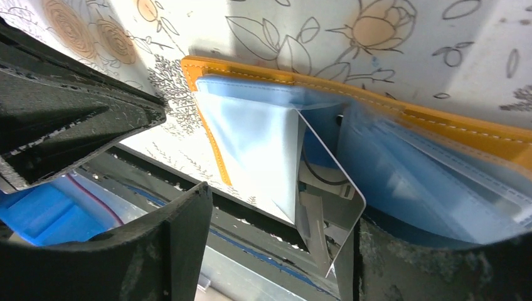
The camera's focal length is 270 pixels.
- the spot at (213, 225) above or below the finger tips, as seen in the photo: Below
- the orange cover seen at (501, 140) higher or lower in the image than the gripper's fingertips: Higher
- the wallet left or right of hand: Right
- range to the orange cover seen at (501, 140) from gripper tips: 4.0 in
